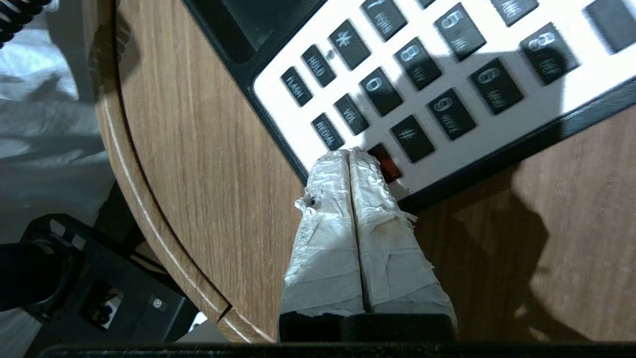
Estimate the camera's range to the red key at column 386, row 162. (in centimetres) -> 11.6 cm.
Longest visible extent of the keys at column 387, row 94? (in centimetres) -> 1.4 cm.
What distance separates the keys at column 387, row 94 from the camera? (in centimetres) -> 10.9 cm.
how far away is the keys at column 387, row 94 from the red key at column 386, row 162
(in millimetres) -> 24 mm.
